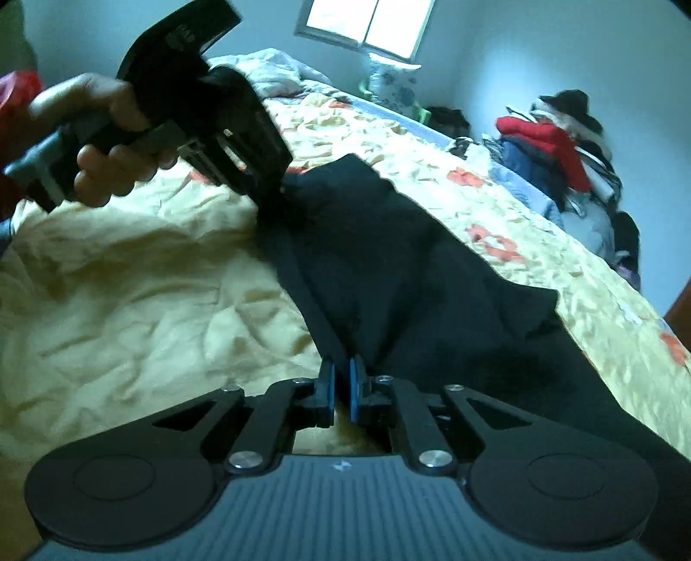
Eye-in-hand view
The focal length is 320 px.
I'm trying to figure out how much farther back the spot at pixel <423, 99> is than the spot at pixel <573, 198>. Any idea, in meters?
Answer:
0.94 m
Where in the image do you see the bed, and how far from the camera (in meters)?
Answer:
<129, 276>, 0.16 m
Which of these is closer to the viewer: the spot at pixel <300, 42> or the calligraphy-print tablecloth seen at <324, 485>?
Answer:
I can't tell, because I don't see any calligraphy-print tablecloth.
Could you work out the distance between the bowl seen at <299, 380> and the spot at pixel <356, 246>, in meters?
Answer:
There isn't a bowl in this view.
